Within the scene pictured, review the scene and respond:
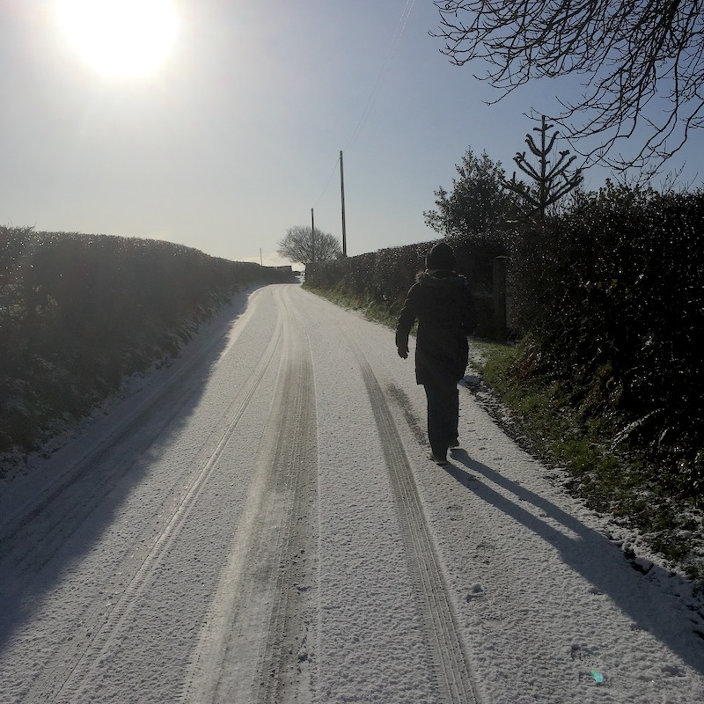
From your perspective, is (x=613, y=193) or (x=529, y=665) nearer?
(x=529, y=665)

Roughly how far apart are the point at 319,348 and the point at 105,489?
22.7 feet

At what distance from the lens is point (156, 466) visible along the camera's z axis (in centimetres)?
479

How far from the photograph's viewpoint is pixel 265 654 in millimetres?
2441

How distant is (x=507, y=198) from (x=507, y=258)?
1328cm

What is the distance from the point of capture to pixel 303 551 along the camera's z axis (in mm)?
3303

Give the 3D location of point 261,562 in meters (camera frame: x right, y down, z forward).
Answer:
(-0.55, 1.28, 3.18)

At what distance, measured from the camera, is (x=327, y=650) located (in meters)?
2.45

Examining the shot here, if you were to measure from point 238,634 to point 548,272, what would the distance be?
19.1 feet

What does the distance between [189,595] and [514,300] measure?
710cm

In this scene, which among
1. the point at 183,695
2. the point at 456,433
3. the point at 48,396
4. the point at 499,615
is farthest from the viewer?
the point at 48,396

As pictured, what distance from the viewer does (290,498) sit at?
4.05 meters

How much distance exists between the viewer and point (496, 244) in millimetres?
10844

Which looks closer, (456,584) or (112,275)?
(456,584)

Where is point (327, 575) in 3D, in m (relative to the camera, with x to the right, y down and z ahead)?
(-0.14, 1.29, 3.03)

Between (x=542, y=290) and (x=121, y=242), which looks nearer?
(x=542, y=290)

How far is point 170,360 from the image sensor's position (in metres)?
10.1

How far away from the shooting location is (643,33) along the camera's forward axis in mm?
4145

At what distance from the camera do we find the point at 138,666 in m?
2.38

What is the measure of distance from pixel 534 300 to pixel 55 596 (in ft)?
21.1

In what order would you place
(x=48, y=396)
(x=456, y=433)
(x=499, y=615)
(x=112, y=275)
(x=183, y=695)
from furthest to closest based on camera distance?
(x=112, y=275)
(x=48, y=396)
(x=456, y=433)
(x=499, y=615)
(x=183, y=695)

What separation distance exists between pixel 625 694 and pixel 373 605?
1.18 metres

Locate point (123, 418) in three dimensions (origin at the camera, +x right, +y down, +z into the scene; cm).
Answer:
(-287, 83, 659)
